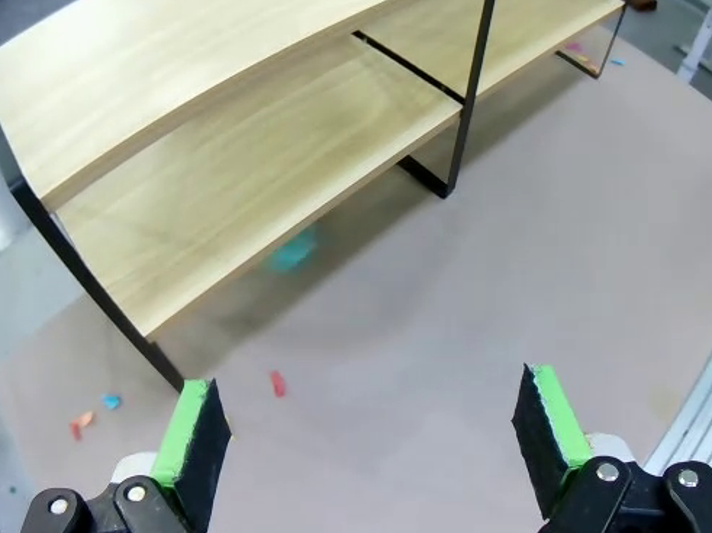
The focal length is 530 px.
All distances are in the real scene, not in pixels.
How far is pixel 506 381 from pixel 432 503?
156 millimetres

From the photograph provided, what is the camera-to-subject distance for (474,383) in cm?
55.1

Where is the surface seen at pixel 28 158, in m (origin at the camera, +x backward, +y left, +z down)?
(-0.266, 0.195, -0.063)

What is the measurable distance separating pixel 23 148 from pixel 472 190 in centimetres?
54.5

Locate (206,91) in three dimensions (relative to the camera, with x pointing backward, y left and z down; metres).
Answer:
(-0.293, 0.089, -0.103)

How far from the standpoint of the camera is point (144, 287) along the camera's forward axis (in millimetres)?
428

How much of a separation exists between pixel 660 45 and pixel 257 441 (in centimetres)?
286.3

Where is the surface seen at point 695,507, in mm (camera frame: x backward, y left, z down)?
(-76, -63, 45)

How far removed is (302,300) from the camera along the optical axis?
1.973ft

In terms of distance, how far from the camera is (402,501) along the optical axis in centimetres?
48.8

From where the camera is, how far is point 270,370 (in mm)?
558

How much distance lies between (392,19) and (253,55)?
37.9cm

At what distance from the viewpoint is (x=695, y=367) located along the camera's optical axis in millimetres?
551

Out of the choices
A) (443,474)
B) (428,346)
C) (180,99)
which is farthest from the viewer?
(428,346)

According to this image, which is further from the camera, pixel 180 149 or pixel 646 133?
pixel 646 133

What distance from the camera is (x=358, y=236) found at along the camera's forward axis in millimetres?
644

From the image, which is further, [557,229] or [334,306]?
[557,229]

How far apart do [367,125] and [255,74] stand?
0.745 ft

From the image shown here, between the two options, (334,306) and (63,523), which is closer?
(63,523)

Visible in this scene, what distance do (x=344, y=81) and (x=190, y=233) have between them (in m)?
0.24

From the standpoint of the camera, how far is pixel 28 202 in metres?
0.24

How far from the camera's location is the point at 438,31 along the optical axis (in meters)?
0.61

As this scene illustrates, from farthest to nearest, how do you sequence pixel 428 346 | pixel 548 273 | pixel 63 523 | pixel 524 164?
pixel 524 164
pixel 548 273
pixel 428 346
pixel 63 523
